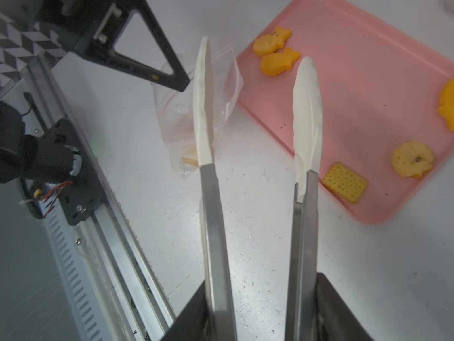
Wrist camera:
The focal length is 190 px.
(1) If this photo were rotated 180 degrees, which side of the round cookie @ (411, 160) would the rectangular yellow cookie @ (341, 179) be on: right or left?
Solution: Right.
(2) If I crop a thin strip at a time from the left side, which of the rectangular yellow cookie @ (341, 179) or the round cookie @ (411, 160) stays in the picture longer?
Solution: The round cookie.
